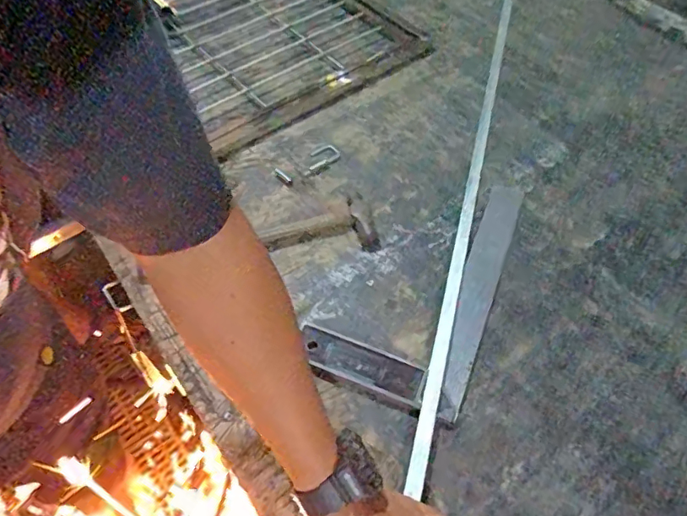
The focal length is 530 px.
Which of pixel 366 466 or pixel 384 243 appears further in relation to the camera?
pixel 384 243

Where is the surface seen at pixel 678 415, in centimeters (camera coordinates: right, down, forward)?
(34.6, 16.2, 53.1)

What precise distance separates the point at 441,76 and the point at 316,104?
0.206m

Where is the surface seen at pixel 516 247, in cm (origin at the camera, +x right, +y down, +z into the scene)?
(21.8, -1.3, 65.6)

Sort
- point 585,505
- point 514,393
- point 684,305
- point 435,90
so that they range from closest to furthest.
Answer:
1. point 585,505
2. point 514,393
3. point 684,305
4. point 435,90

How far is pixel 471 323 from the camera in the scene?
0.592 m

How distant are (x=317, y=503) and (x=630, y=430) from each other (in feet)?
1.077

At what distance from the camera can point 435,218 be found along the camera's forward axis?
675mm

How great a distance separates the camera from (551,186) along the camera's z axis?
0.716m

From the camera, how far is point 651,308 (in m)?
0.608

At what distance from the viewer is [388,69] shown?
853 millimetres

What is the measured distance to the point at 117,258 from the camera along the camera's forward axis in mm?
629

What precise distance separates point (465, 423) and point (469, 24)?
0.740m

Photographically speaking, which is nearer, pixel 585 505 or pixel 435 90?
pixel 585 505

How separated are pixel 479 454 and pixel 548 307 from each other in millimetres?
201

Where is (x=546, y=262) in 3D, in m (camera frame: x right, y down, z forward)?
(0.254, 0.005, 0.650)

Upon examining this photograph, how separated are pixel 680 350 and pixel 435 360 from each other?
27.7 centimetres

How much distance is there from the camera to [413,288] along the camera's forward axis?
2.020ft

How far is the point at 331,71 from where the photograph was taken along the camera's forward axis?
867mm

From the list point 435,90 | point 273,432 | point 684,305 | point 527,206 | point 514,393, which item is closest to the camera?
point 273,432

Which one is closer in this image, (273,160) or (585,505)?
(585,505)

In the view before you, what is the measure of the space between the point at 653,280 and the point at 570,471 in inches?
10.65

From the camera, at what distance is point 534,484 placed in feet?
1.612
